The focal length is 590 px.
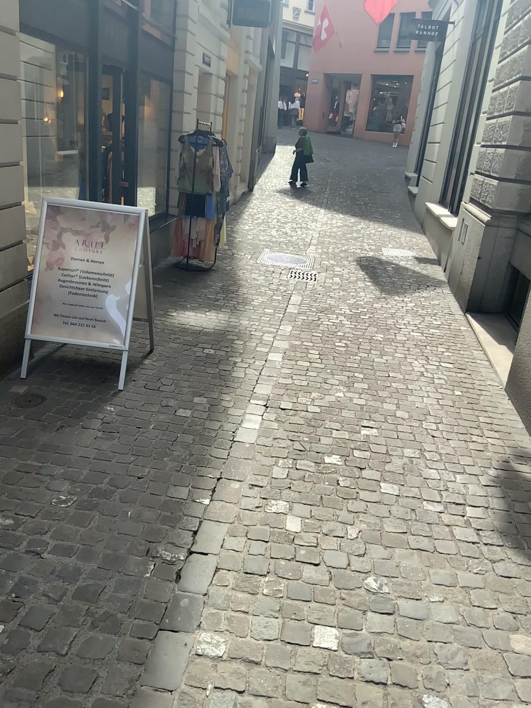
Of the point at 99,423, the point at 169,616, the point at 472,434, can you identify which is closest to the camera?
the point at 169,616

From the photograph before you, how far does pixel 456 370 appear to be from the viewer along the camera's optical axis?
15.5 ft

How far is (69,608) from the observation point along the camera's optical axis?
6.46 ft

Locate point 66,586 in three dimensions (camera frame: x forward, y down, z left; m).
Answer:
(2.06, 0.84, 0.69)

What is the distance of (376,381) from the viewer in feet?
13.9

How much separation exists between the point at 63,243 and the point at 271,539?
7.74ft

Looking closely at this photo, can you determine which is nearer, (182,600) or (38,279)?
(182,600)

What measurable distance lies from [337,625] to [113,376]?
2.33 m

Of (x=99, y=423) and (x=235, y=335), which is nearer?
(x=99, y=423)

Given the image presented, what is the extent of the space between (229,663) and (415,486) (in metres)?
1.44

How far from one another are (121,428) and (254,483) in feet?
2.79

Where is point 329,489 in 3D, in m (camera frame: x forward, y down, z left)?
(2.84, 0.69, -0.31)

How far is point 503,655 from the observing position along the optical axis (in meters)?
1.97

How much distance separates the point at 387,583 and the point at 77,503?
4.33ft

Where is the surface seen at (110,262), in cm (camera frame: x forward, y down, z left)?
(376, -53, 99)

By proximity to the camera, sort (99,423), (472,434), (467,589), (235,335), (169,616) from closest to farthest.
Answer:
1. (169,616)
2. (467,589)
3. (99,423)
4. (472,434)
5. (235,335)

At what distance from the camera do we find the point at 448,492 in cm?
292

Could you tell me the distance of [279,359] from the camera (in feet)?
14.5

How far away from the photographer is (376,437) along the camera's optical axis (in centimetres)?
343

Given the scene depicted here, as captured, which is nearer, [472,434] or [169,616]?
[169,616]

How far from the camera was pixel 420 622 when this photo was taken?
2.07 meters

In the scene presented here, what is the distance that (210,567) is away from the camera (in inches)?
88.5

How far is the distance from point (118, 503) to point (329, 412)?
5.10 feet
